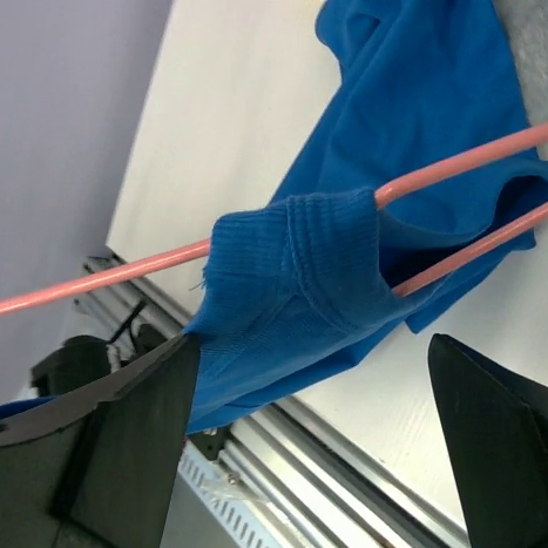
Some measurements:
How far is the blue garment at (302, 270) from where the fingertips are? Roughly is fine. 3 centimetres
